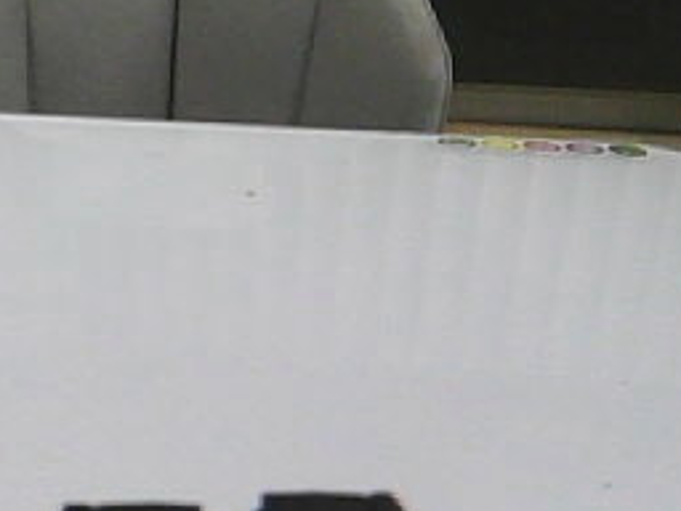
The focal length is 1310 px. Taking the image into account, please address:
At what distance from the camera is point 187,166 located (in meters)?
0.80

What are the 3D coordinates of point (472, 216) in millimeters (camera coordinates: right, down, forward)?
(74, -22, 759)

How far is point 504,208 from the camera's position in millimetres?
777

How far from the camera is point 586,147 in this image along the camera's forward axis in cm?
89.6

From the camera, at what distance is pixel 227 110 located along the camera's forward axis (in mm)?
1161

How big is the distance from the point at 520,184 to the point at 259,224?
0.18m

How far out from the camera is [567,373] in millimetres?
595

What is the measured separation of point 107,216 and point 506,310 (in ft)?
0.73

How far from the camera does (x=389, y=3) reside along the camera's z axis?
3.519ft

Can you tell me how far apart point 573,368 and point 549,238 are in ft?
0.50

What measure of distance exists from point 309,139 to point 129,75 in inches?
13.73

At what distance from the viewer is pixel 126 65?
115.9 cm

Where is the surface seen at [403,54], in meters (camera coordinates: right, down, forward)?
(0.050, -0.162, 1.064)

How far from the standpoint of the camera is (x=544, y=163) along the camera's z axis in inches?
33.77

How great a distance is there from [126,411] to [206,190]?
261 mm

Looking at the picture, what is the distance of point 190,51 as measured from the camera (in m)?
1.17

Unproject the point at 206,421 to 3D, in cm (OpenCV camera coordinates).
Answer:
(-5.4, 6.7, 52.5)
